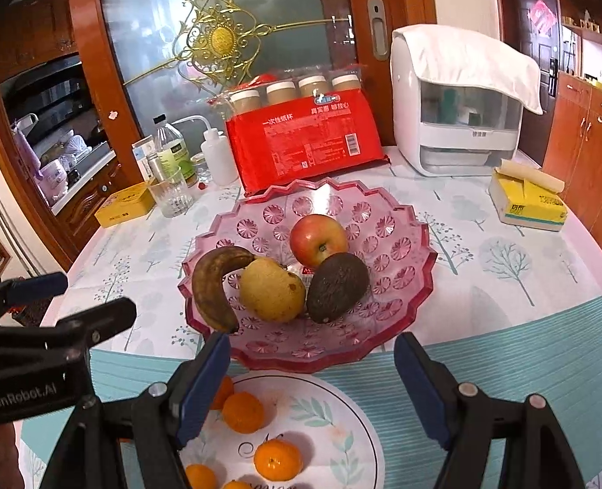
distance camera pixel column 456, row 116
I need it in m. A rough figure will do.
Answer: That's 0.37 m.
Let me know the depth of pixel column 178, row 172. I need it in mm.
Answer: Around 483 mm.
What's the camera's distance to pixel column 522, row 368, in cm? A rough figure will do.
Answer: I'd estimate 18 cm.
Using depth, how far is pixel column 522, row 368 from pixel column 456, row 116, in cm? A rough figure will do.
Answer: Roughly 41 cm.
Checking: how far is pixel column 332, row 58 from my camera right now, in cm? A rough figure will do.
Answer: Roughly 51 cm from the viewpoint.
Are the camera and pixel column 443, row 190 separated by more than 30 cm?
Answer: Yes
